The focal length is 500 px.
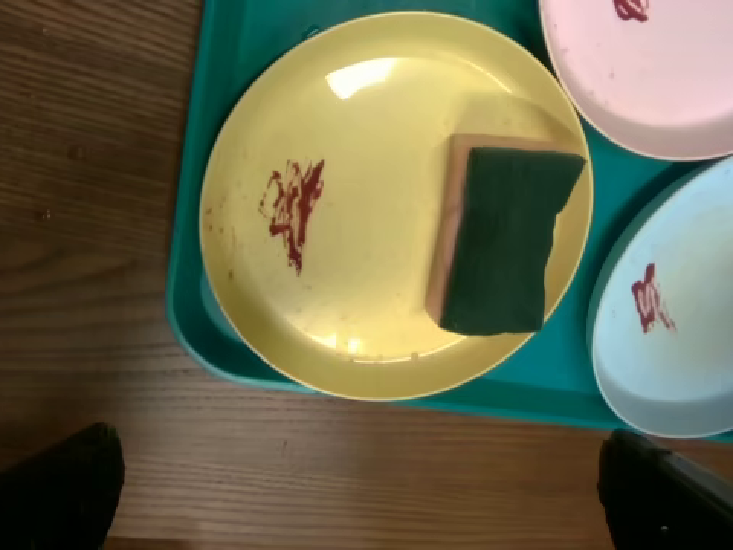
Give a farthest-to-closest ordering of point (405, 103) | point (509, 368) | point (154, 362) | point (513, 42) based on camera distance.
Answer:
point (509, 368)
point (154, 362)
point (405, 103)
point (513, 42)

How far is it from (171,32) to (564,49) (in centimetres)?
17.3

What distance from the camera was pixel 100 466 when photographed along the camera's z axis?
3.42 inches

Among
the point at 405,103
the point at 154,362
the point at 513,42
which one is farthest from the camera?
the point at 154,362

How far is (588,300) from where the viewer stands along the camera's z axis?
289 millimetres

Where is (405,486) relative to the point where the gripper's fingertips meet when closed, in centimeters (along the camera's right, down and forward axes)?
(2.7, 10.3, 22.6)

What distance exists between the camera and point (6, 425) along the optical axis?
0.845ft

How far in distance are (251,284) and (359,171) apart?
0.077 m

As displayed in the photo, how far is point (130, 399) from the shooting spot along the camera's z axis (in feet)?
0.868

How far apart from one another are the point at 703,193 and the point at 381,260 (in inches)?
7.15

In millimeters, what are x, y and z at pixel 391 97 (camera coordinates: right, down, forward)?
(11, -81, 226)

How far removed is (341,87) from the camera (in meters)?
0.221

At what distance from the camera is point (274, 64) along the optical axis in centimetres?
20.0

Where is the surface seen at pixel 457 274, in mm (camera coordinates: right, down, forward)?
(43, 0, 236)

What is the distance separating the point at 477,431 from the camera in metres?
0.314

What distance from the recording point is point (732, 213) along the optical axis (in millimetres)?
281

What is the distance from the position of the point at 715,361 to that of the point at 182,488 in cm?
34.5

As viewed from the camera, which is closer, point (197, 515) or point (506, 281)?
point (506, 281)

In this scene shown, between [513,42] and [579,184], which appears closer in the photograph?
[513,42]

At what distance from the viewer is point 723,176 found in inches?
10.57

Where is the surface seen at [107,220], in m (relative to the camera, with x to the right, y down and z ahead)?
(-0.120, -0.025, 0.228)

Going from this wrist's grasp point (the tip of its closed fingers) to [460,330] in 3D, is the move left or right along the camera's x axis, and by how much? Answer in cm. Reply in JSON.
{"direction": "right", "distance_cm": 4.8}

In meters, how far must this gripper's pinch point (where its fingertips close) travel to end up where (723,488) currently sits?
0.058

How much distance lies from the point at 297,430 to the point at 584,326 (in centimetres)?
18.1

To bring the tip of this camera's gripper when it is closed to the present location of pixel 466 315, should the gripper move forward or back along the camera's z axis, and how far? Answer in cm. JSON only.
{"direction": "forward", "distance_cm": 14.8}

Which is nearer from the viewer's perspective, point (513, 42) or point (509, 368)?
point (513, 42)

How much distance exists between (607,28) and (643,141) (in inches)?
2.23
